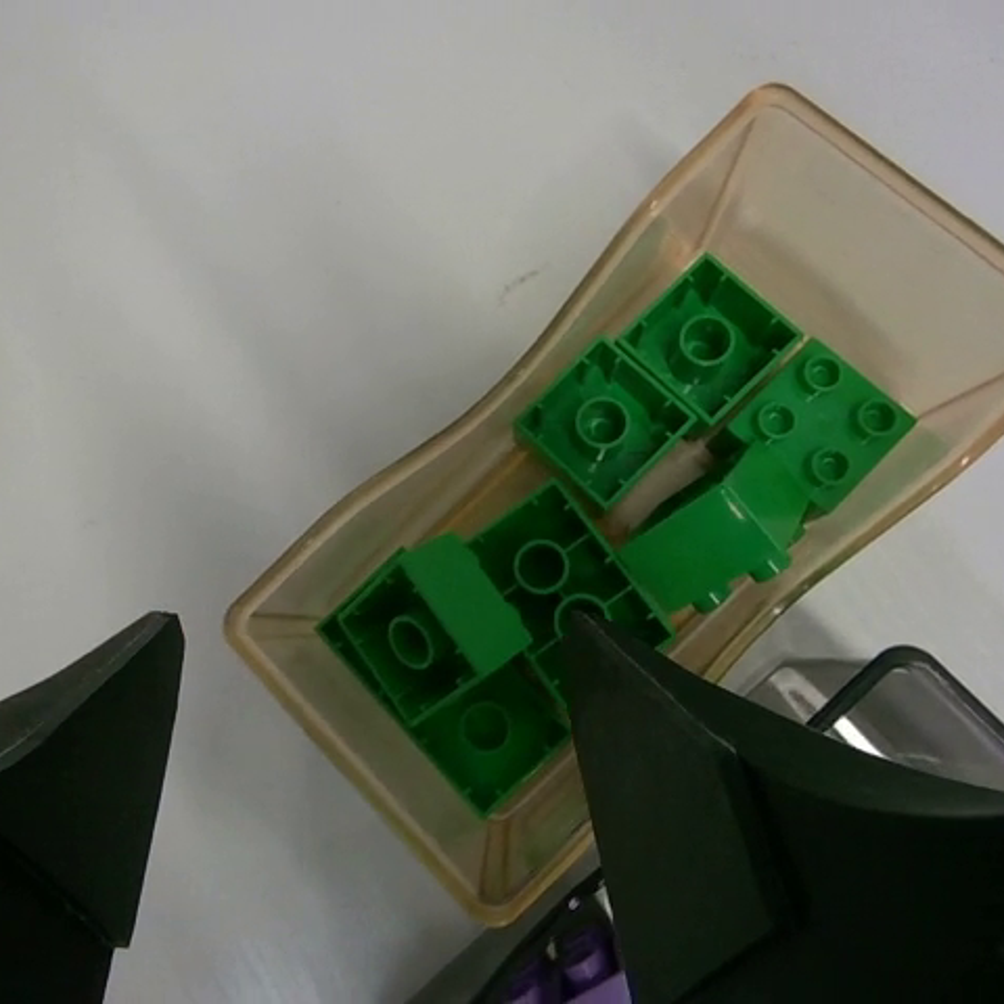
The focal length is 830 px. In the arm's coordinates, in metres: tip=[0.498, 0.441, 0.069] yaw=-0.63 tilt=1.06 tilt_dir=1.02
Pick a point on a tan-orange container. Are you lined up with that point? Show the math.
Tan-orange container: pixel (873, 233)
Where the gripper would land if lowered vertically: (398, 641)
Gap right in the image ≈ 0.105 m
Gap up in the image ≈ 0.083 m
Image right, in the arm's axes = (cos(yaw), sin(yaw)) = (cos(-0.63), sin(-0.63)) = (0.808, -0.589)
Image up, in the arm's axes = (-sin(yaw), cos(yaw)) = (0.589, 0.808)
Move = gap right · image right + gap up · image up = 0.105 · (0.808, -0.589) + 0.083 · (0.589, 0.808) = (0.134, 0.005) m
Target = tip + move = (0.498, 0.441) + (0.134, 0.005) = (0.632, 0.446) m
Length of the move = √(0.134² + 0.005²) = 0.134 m
Lined up (within 0.02 m)? 0.134 ≥ 0.02, so no
